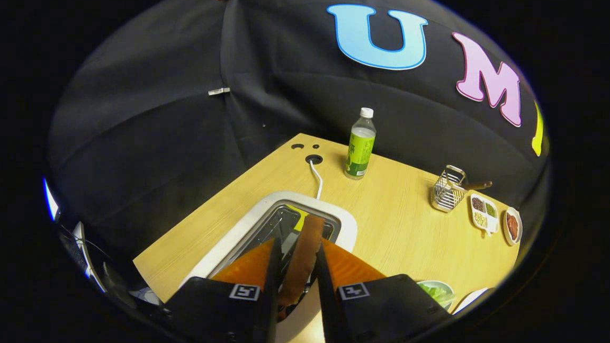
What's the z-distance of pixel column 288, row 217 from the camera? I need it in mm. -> 197 mm
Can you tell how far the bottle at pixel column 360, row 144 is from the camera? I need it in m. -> 0.414 m
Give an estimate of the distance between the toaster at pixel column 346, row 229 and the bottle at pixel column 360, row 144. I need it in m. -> 0.300 m
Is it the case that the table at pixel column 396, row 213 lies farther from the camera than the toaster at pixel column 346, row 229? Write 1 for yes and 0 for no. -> 1
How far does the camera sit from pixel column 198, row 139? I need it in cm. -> 60.9 cm
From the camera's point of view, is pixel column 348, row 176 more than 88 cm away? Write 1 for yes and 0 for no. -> 0
